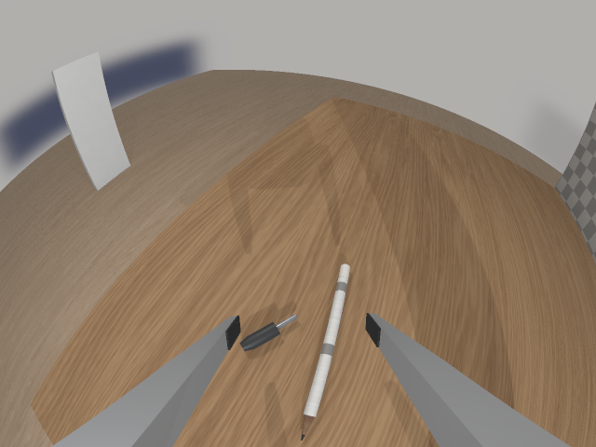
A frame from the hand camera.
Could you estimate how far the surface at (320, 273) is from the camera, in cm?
19.9 cm
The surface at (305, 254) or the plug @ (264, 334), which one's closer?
The plug @ (264, 334)
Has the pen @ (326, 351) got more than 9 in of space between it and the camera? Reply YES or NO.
NO
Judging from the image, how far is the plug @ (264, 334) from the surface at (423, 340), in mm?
127 mm
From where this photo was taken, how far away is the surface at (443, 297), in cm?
18.2 cm
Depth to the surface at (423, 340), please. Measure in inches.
6.1 in
